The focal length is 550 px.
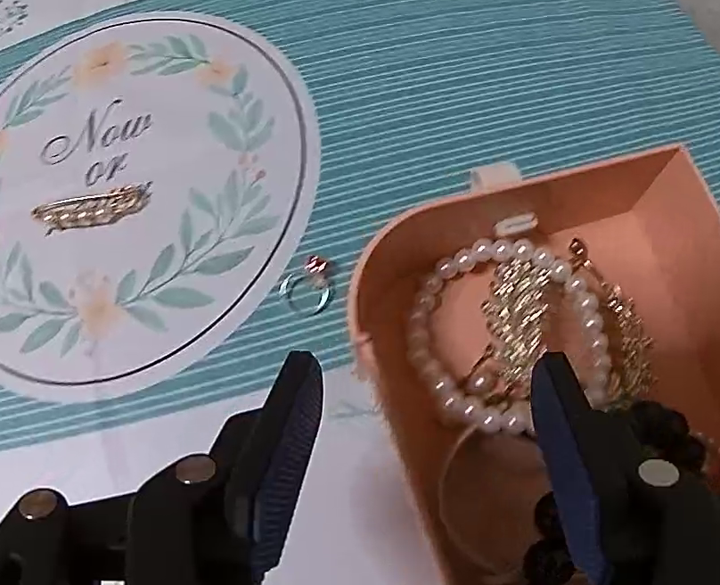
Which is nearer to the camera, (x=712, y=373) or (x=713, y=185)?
(x=712, y=373)

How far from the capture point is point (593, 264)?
0.201 meters

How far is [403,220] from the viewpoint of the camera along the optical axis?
156mm

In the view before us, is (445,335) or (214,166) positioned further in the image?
(214,166)

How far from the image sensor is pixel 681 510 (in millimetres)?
65

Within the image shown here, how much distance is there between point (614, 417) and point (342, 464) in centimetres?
10.9

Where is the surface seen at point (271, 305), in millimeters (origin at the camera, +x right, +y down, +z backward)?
(-33, 5, -200)

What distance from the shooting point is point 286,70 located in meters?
0.243

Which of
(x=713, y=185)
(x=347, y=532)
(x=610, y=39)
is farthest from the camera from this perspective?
(x=610, y=39)

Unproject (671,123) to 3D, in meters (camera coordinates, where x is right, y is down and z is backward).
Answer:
(0.155, -0.082, -0.232)

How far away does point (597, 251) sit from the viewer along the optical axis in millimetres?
203

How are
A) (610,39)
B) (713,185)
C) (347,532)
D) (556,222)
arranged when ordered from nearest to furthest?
(347,532) < (556,222) < (713,185) < (610,39)

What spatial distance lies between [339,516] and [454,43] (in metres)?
0.220

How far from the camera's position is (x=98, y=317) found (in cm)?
19.8

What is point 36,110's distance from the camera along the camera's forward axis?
0.778ft

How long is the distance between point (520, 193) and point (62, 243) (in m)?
0.184

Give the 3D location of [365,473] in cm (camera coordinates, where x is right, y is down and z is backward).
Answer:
(0.1, 6.1, -17.9)

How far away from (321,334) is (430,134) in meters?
0.100

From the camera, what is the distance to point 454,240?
7.16 inches

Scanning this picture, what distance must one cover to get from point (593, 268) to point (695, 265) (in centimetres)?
4.0

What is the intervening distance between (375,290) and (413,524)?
8.0 centimetres

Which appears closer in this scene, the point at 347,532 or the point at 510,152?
the point at 347,532

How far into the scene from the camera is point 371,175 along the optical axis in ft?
0.724
